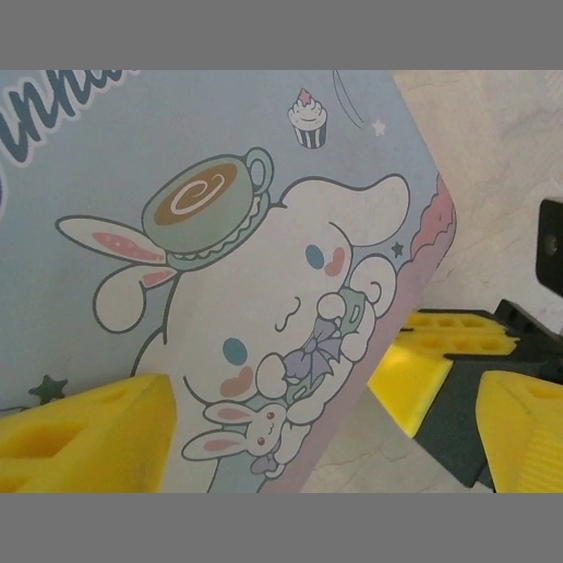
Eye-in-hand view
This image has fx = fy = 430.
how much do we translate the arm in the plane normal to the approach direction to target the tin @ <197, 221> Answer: 0.029m to the left, then 0.032m up.
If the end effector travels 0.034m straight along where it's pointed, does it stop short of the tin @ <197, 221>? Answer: No.
